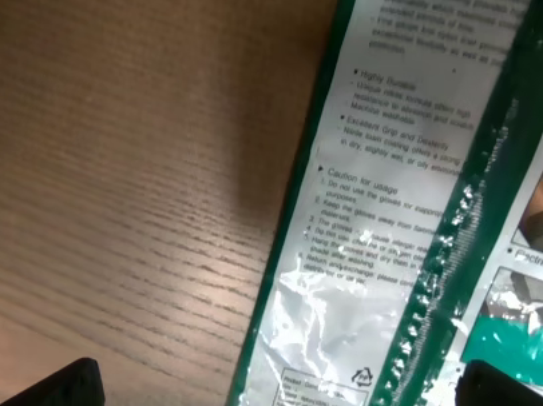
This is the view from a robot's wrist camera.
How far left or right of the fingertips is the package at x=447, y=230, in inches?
Right 2.4 inches
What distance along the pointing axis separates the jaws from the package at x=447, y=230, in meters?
0.066 meters
